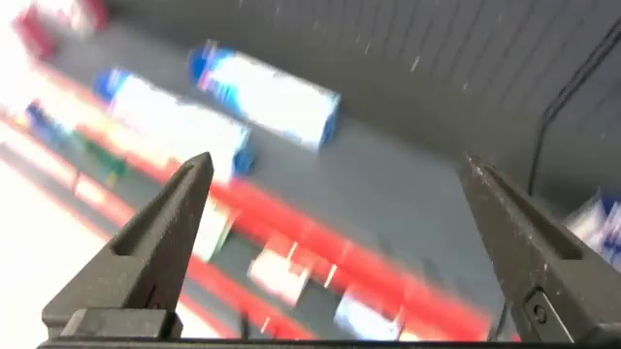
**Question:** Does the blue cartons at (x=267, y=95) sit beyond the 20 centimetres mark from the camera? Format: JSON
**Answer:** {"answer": true}

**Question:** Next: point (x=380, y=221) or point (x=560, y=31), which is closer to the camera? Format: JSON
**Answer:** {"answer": "point (x=380, y=221)"}

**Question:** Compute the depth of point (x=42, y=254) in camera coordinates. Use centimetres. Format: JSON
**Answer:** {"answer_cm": 118.3}

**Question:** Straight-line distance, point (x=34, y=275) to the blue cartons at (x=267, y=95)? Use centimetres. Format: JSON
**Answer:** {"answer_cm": 129.9}

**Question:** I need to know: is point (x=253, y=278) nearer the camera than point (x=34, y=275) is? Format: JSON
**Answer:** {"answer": true}

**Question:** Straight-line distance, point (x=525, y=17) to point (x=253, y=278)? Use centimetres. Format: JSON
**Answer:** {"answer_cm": 61.2}

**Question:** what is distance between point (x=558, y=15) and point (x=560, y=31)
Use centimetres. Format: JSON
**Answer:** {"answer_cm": 1.7}

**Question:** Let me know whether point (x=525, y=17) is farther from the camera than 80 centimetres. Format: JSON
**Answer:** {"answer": false}

